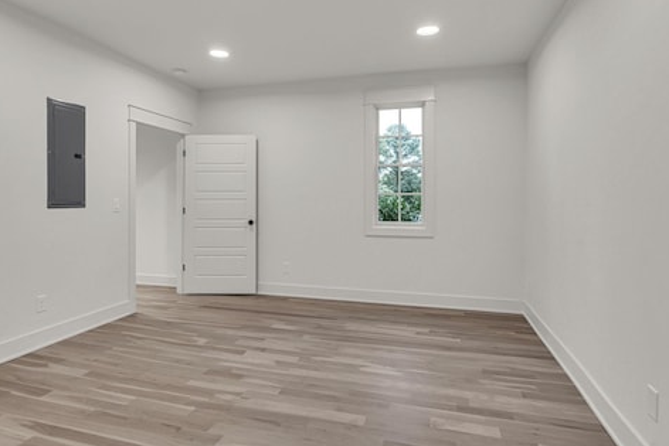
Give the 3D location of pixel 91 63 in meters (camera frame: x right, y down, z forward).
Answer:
(-2.21, -1.46, 3.76)

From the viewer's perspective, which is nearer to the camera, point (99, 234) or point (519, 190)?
point (99, 234)

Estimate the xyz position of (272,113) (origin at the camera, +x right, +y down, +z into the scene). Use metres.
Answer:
(-0.78, -1.38, 5.35)

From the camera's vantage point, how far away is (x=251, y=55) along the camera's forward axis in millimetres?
4229

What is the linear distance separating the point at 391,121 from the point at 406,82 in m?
0.47

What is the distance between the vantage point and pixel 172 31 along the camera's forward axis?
3578mm

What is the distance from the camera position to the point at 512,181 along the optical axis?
4.70 meters

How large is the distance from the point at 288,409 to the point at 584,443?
1.50 m

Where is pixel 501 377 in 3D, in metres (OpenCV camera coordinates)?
(1.11, 1.03, 3.05)

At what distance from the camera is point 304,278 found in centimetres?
537

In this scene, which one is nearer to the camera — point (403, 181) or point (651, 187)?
point (651, 187)

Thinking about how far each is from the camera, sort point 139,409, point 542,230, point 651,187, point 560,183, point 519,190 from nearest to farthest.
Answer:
point 651,187
point 139,409
point 560,183
point 542,230
point 519,190

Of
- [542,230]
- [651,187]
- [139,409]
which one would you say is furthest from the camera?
[542,230]

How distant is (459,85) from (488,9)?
1.56 m

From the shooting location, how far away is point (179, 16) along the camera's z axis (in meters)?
3.26

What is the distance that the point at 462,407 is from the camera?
261cm

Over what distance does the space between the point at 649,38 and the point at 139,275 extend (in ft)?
19.8

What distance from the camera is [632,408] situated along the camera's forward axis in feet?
6.99

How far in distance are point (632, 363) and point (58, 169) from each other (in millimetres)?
4060

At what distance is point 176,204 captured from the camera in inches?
225

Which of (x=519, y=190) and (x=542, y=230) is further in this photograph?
(x=519, y=190)

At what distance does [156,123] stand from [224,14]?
1.94m

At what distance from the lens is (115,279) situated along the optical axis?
4.22 metres
